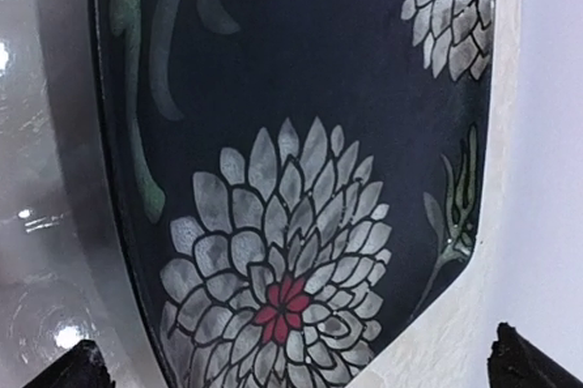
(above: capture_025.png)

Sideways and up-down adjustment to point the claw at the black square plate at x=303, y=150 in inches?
0.1 in right / 0.6 in up

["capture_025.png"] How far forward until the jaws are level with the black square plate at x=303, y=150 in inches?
2.9 in

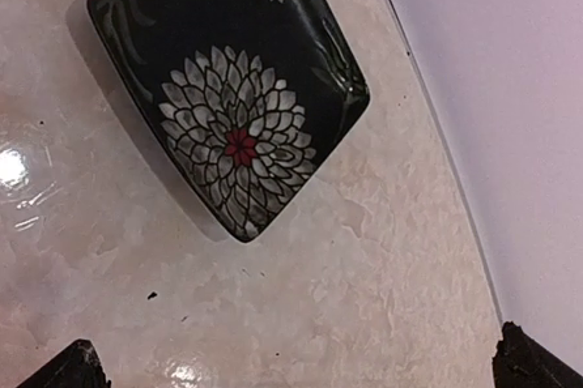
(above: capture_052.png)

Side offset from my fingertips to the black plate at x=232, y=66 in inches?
1.7 in left

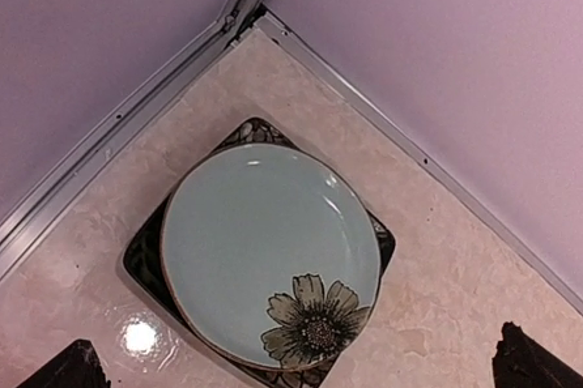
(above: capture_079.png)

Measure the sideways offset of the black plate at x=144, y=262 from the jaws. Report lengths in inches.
4.4 in left

